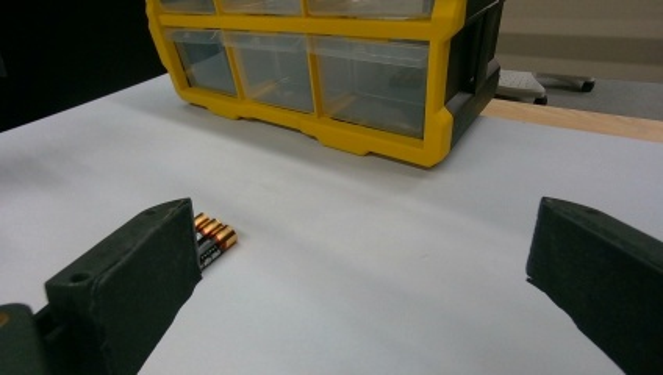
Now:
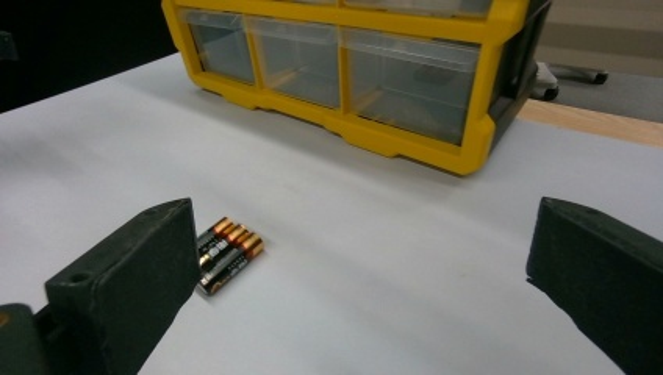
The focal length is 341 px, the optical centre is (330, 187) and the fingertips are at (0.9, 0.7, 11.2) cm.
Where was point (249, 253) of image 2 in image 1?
[222, 244]
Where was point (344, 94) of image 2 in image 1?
[317, 98]
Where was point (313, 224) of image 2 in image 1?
[286, 217]
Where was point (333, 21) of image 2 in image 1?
[302, 30]
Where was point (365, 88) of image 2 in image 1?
[338, 93]
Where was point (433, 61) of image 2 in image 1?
[392, 60]
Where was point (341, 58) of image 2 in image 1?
[311, 64]
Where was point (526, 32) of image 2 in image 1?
[477, 31]
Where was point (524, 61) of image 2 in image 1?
[478, 59]
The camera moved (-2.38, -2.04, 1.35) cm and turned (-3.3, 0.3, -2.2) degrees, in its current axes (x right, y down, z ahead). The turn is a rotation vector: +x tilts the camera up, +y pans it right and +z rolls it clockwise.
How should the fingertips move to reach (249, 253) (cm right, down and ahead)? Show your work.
In image 1: (222, 244)
Lens distortion: small
With the camera's turn undone = (222, 244) rotated by (3.3, -0.3, 2.2) degrees = (219, 220)
Parallax in y = 220 - 253 = -33 px
Pixels from centre = 220 - 187 = 33 px
Depth = (focal length * move down - pixels from centre * move ahead) / parallax = (341 * (-2.04) - 33 * 1.35) / (-33) = (-695.64 - 44.55) / (-33) = -740.19 / (-33) = 22.4 cm
Right of the camera = (x - centre x) * depth / focal length = (249 - 330) * 22.4 / 341 = -5.3 cm
Down from the camera = (y - centre y) * depth / focal length = (253 - 187) * 22.4 / 341 = 4.3 cm
Offset = (right, down, depth) - fingertips = (-5.3, 4.3, 22.4) - (0.9, 0.7, 11.2) = (-6.2, 3.6, 11.2) cm
Would the fingertips close on that exact spot? no
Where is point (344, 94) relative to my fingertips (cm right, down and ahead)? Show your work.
In image 1: (317, 98)
Lens distortion: small
With the camera's turn undone = (317, 98) rotated by (3.3, -0.3, 2.2) degrees = (319, 76)
Parallax in x = 319 - 344 = -25 px
Pixels from centre = 319 - 330 = -11 px
Depth = (focal length * move right - pixels from centre * move ahead) / parallax = (341 * (-2.38) - (-11) * 1.35) / (-25) = (-811.58 - (-14.85)) / (-25) = -796.73 / (-25) = 31.9 cm
Right of the camera = (x - centre x) * depth / focal length = (344 - 330) * 31.9 / 341 = 1.3 cm
Down from the camera = (y - centre y) * depth / focal length = (94 - 187) * 31.9 / 341 = -8.7 cm
Offset = (right, down, depth) - fingertips = (1.3, -8.7, 31.9) - (0.9, 0.7, 11.2) = (0.4, -9.4, 20.7) cm
Would the fingertips close on that exact spot? no
